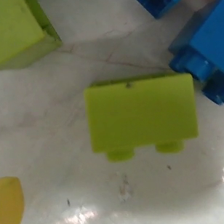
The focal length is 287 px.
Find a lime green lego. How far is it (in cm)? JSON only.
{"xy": [140, 113], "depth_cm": 8.2}
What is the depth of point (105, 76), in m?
0.112
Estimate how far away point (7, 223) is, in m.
0.083
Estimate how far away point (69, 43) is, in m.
0.110
